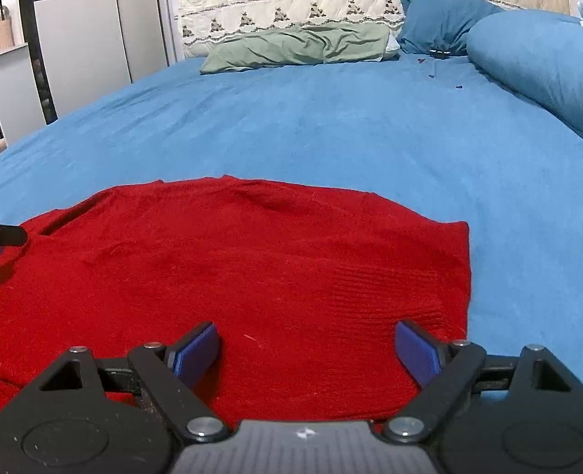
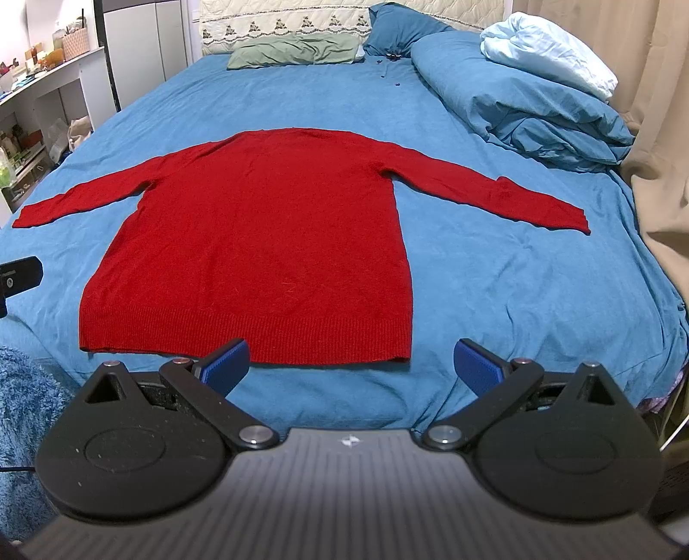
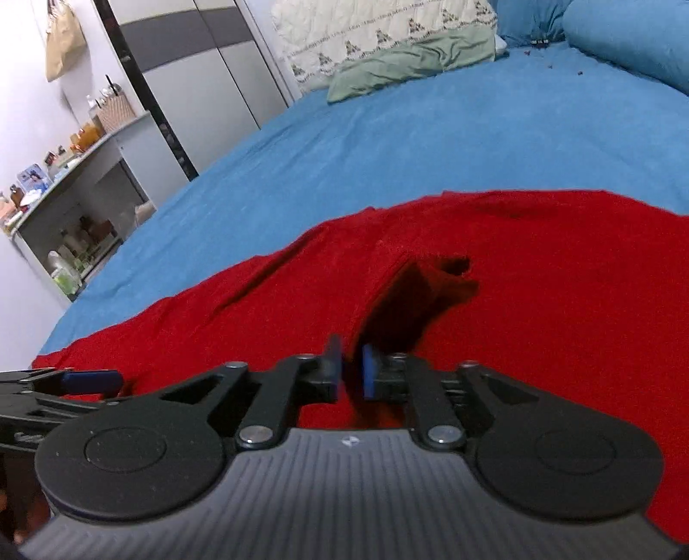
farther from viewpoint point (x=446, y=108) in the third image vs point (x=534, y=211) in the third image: point (x=446, y=108) in the third image
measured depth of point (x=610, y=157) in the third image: 22 cm
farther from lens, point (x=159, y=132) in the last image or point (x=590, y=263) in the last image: point (x=159, y=132) in the last image
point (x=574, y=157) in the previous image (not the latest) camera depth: 65 cm
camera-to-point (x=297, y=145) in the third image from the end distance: 32 cm
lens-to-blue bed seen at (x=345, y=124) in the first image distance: 37 cm
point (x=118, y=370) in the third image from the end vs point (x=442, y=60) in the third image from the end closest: point (x=118, y=370) in the third image from the end
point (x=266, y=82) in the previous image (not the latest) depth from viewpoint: 100 cm
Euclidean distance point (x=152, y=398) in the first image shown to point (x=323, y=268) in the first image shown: 10 cm
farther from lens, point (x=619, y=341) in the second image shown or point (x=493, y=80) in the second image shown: point (x=493, y=80) in the second image shown
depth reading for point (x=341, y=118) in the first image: 39 cm
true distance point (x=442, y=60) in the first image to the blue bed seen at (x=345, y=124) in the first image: 77 cm
